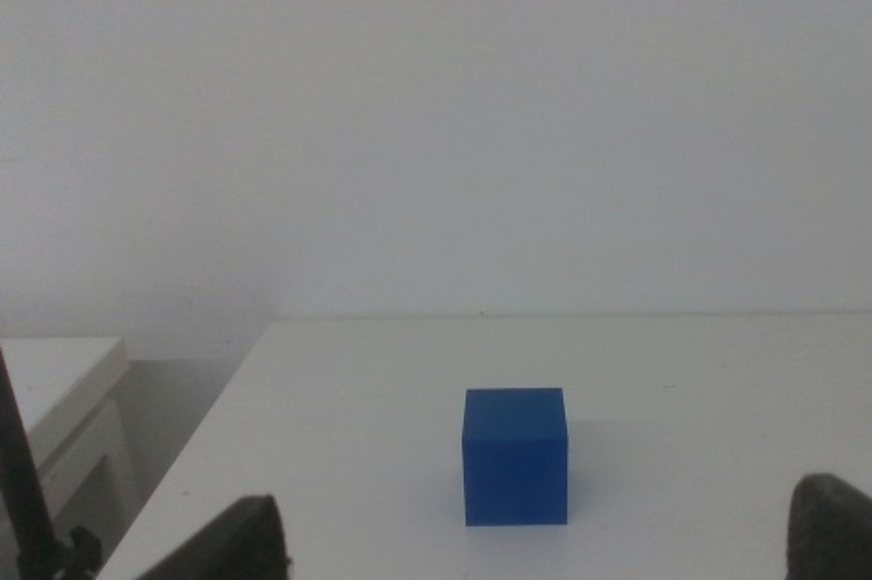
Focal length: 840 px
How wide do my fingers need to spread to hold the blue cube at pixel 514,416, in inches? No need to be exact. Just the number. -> 2
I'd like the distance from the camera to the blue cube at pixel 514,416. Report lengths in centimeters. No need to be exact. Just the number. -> 42
